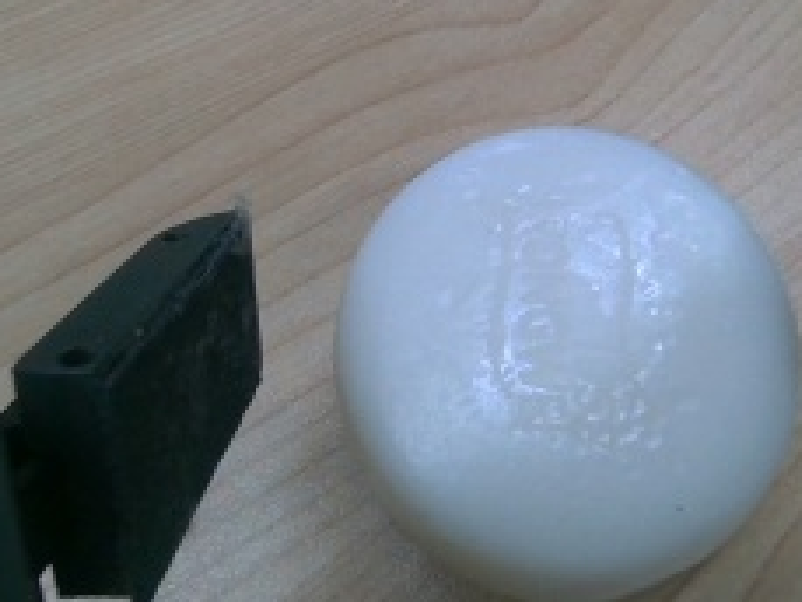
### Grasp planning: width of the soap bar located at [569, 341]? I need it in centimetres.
My estimate is 6.2 cm.

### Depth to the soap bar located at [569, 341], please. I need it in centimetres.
I'd say 9.8 cm.

